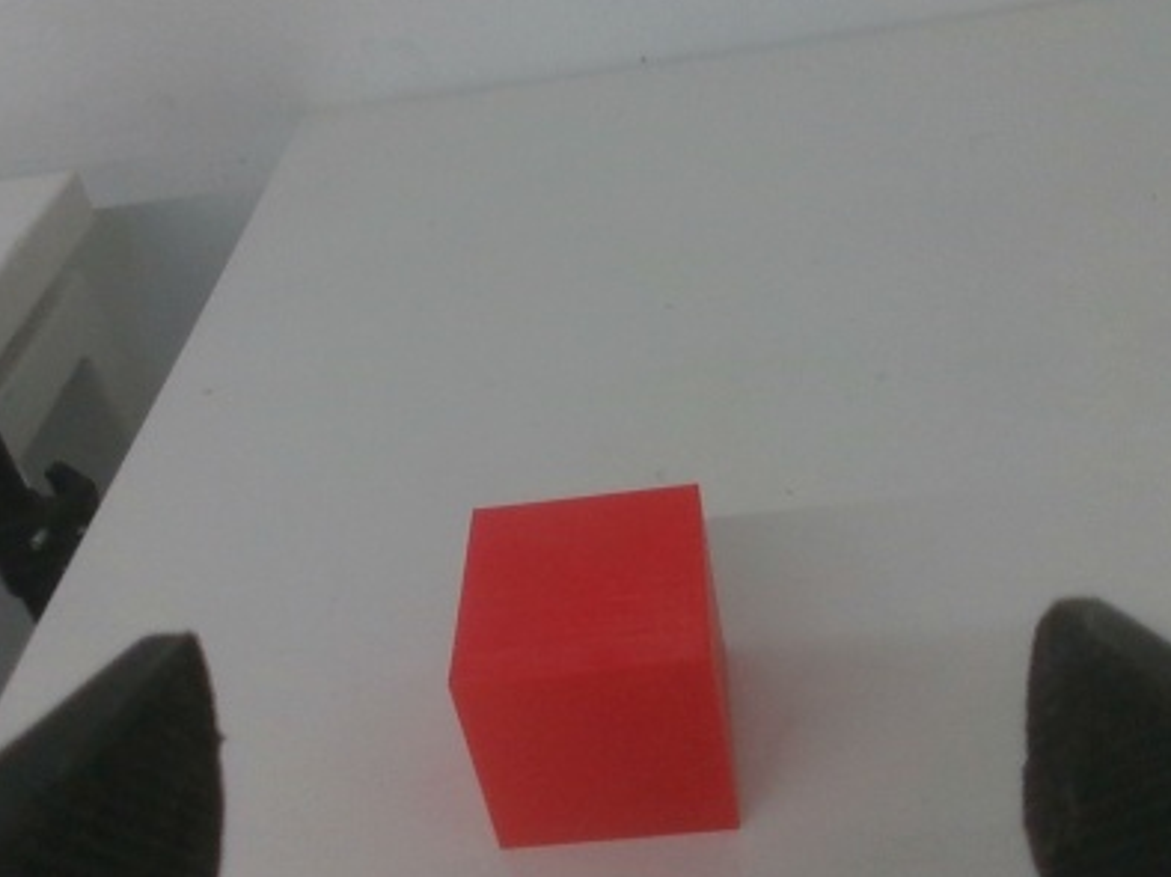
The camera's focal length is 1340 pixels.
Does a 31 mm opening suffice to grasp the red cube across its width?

no

